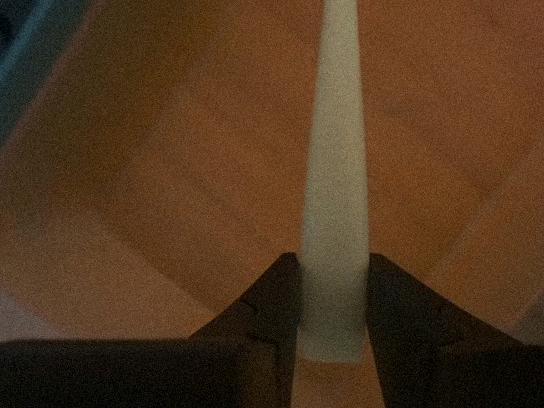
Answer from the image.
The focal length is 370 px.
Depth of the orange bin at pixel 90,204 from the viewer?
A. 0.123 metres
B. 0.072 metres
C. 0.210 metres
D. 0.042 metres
C.
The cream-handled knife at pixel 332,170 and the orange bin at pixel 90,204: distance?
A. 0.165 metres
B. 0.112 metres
A.
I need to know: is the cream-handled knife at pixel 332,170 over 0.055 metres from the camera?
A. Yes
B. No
A.
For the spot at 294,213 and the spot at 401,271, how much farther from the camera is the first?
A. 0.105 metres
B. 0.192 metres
A.
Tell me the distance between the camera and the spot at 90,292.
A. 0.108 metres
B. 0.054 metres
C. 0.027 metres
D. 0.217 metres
D.
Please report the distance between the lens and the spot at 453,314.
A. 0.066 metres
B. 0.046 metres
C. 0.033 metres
A.
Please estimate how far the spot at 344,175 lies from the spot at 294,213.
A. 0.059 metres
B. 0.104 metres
B.
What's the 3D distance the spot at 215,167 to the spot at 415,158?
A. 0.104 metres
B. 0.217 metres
A.
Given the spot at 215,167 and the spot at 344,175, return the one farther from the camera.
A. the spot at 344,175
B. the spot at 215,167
B.
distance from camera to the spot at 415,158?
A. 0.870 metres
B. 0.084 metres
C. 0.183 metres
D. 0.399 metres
C.
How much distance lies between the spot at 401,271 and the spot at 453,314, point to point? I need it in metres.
0.023 metres
